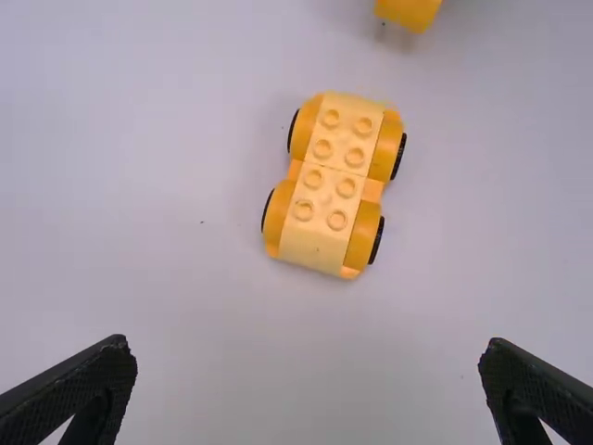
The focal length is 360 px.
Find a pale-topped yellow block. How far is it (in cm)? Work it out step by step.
Pixel: (343, 143)
Edge pixels: (315, 124), (376, 141)
Size in the image = sqrt((376 - 315)^2 + (141 - 124)^2) = 63 px
Real size ≈ 3.1 cm
Depth = focal length * real size / size in the image = 360 * 3.1 / 63 = 17.7 cm
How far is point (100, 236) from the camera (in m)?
0.22
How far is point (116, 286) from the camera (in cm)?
21.2
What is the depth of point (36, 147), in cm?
23.3
